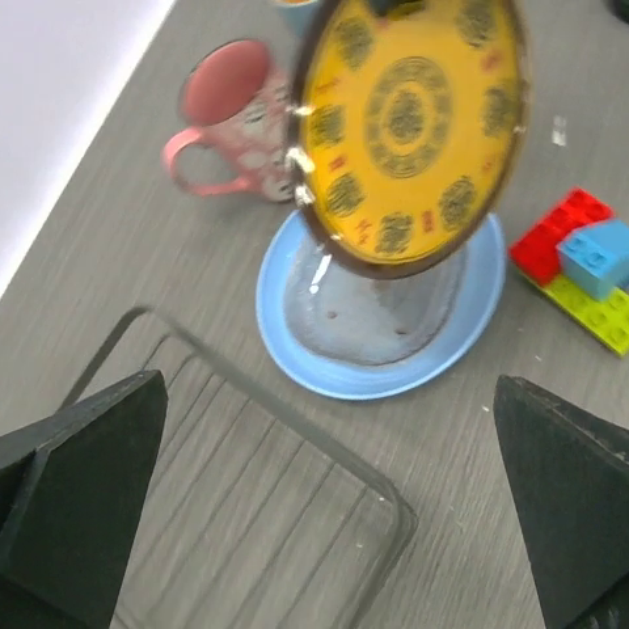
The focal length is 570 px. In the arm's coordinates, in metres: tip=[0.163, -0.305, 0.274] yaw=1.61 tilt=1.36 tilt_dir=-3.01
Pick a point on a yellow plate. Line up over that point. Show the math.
Yellow plate: pixel (409, 84)
Going straight down, the gripper lands at: (493, 510)
Error right in the image ~ 0.013 m (as if seen from straight overhead; perspective puts the point's pixel left of the landing spot)
Error up in the image ~ 0.178 m
Image right, in the arm's axes = (cos(yaw), sin(yaw)) = (cos(1.61), sin(1.61)) = (-0.039, 0.999)
Image up, in the arm's axes = (-sin(yaw), cos(yaw)) = (-0.999, -0.039)
Move = error right * image right + error up * image up = 0.013 * (-0.039, 0.999) + 0.178 * (-0.999, -0.039) = (-0.178, 0.006) m
Goal = tip + move = (0.163, -0.305) + (-0.178, 0.006) = (-0.015, -0.299) m
Distance to move = sqrt((-0.178)**2 + 0.006**2) = 0.178 m
Lined up to begin with (within 0.02 m)? 0.178 >= 0.02, so no
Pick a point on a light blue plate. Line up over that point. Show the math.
Light blue plate: pixel (343, 380)
Going straight down, the gripper lands at: (493, 510)
Error right in the image ~ -0.092 m
Error up in the image ~ 0.094 m
Image right, in the arm's axes = (cos(yaw), sin(yaw)) = (cos(1.61), sin(1.61)) = (-0.039, 0.999)
Image up, in the arm's axes = (-sin(yaw), cos(yaw)) = (-0.999, -0.039)
Move = error right * image right + error up * image up = -0.092 * (-0.039, 0.999) + 0.094 * (-0.999, -0.039) = (-0.090, -0.096) m
Goal = tip + move = (0.163, -0.305) + (-0.090, -0.096) = (0.073, -0.401) m
Distance to move = sqrt((-0.090)**2 + (-0.096)**2) = 0.132 m
Lined up to begin with (within 0.02 m)? 0.132 >= 0.02, so no
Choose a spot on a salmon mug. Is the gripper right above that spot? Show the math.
Salmon mug: pixel (235, 85)
Going straight down, the gripper lands at: (493, 510)
Error right in the image ~ -0.144 m
Error up in the image ~ 0.319 m
Image right, in the arm's axes = (cos(yaw), sin(yaw)) = (cos(1.61), sin(1.61)) = (-0.039, 0.999)
Image up, in the arm's axes = (-sin(yaw), cos(yaw)) = (-0.999, -0.039)
Move = error right * image right + error up * image up = -0.144 * (-0.039, 0.999) + 0.319 * (-0.999, -0.039) = (-0.313, -0.156) m
Goal = tip + move = (0.163, -0.305) + (-0.313, -0.156) = (-0.150, -0.461) m
Distance to move = sqrt((-0.313)**2 + (-0.156)**2) = 0.350 m
Lined up (within 0.02 m)? 0.350 >= 0.02, so no
